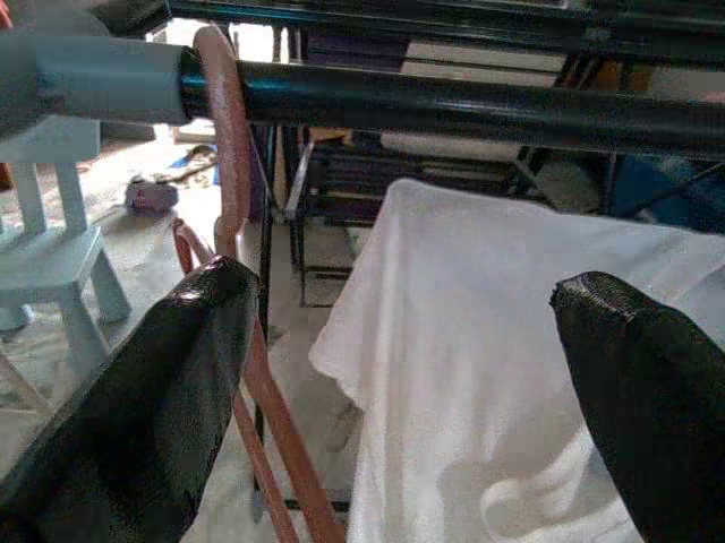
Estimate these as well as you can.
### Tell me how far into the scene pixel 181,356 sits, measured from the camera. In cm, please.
The depth is 6.7 cm.

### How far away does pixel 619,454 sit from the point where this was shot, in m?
Close to 0.082 m.

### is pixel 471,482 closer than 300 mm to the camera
no

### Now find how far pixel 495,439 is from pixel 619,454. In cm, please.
About 26.3 cm apart.

